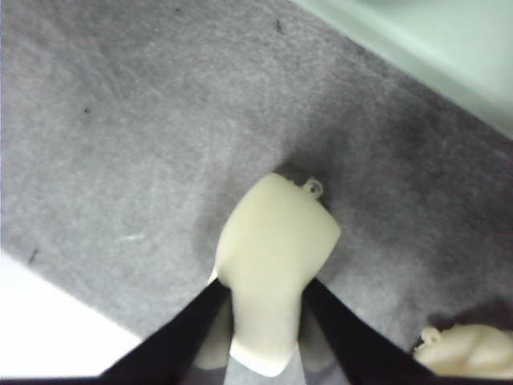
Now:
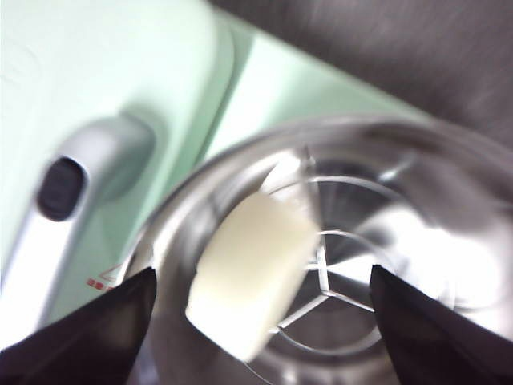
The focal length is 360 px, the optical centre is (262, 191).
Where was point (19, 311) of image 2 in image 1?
out of view
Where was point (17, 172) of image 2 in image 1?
out of view
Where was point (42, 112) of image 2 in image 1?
out of view
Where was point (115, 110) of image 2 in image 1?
out of view
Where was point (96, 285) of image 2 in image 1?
out of view
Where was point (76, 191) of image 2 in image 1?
out of view
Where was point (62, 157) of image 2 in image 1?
out of view
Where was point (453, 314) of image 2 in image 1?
on the gripper
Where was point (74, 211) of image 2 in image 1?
out of view
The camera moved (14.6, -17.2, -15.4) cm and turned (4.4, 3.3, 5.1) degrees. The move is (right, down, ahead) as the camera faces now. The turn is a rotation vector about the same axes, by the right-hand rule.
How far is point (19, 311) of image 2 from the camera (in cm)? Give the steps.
Match in image 1: out of view, so can't triangulate
Estimated depth ~ 13.8 cm
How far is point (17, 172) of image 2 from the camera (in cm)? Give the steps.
Match in image 1: out of view, so can't triangulate
Estimated depth ~ 15.9 cm
